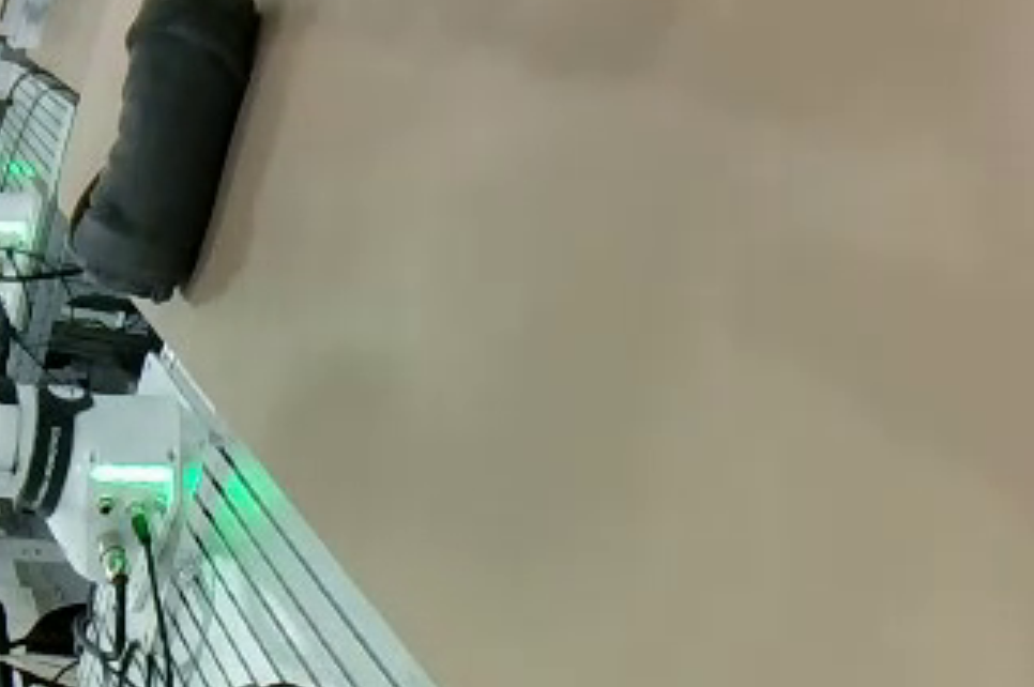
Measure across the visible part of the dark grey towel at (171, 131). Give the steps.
True span ~ 7.3 cm
Opposite edges: (119, 115), (230, 149)
Span in the image = sqrt((230 - 119)**2 + (149 - 115)**2) = 116 px
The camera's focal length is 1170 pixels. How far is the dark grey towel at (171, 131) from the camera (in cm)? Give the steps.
Depth = focal length * true span / span in the image = 1170 * 7.3 / 116 = 73.6 cm
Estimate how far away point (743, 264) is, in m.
0.33
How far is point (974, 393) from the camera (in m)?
0.25
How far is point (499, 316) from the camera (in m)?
0.43
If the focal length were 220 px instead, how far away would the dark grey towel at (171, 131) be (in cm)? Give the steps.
Depth = focal length * true span / span in the image = 220 * 7.3 / 116 = 13.8 cm
